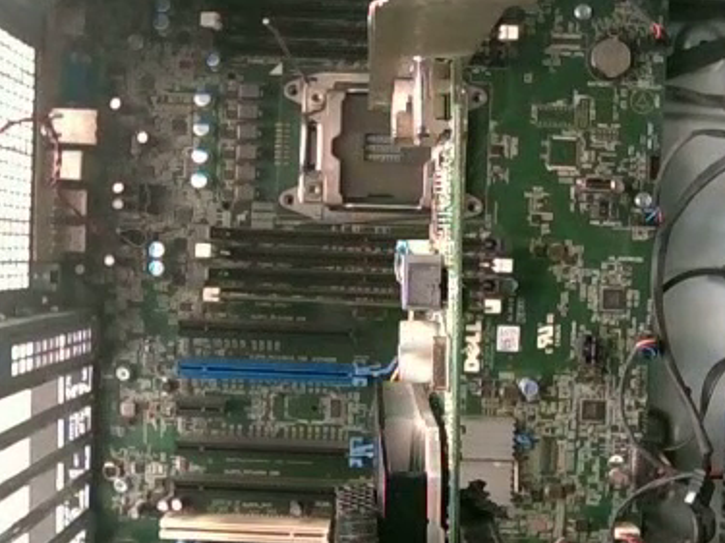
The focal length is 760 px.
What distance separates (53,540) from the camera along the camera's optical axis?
13.77 inches

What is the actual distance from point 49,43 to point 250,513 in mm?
254

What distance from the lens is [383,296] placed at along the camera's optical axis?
0.385m

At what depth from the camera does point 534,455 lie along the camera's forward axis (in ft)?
1.280

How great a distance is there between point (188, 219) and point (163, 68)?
3.08 inches

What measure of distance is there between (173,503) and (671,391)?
0.265 meters

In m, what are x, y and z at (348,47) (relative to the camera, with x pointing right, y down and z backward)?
(-0.007, -0.114, -0.388)

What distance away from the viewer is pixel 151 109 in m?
0.393

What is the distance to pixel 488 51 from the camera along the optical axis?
15.10 inches

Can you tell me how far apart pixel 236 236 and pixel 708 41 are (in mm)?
268

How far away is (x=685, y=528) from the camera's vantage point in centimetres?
38.6

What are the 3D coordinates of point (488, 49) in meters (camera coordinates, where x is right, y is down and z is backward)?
(0.063, -0.112, -0.383)

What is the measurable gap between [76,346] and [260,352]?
0.291 feet

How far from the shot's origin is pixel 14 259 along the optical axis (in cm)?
34.5

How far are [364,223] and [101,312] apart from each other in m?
0.144

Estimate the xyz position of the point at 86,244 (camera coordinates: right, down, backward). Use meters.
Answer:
(-0.138, -0.013, -0.382)

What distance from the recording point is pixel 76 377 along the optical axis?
0.370 m

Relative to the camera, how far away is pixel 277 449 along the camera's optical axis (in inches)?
15.36
